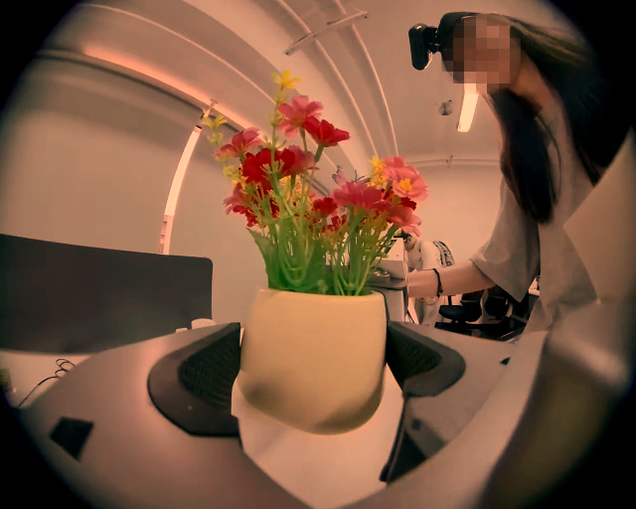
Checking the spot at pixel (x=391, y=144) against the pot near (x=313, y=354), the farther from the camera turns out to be the spot at pixel (x=391, y=144).
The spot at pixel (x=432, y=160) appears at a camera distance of 1.852 m.
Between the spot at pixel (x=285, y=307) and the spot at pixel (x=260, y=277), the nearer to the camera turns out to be the spot at pixel (x=285, y=307).
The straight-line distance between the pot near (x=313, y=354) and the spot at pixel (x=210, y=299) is 0.441 m.
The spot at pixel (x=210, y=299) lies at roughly 0.366 m from the camera.
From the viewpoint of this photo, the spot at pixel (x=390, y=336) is 0.078 m away.
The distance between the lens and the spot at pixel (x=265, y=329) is 0.068 m.
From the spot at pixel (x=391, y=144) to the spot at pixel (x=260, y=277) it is 1.420 m.
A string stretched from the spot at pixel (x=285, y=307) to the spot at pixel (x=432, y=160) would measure 3.018 m.
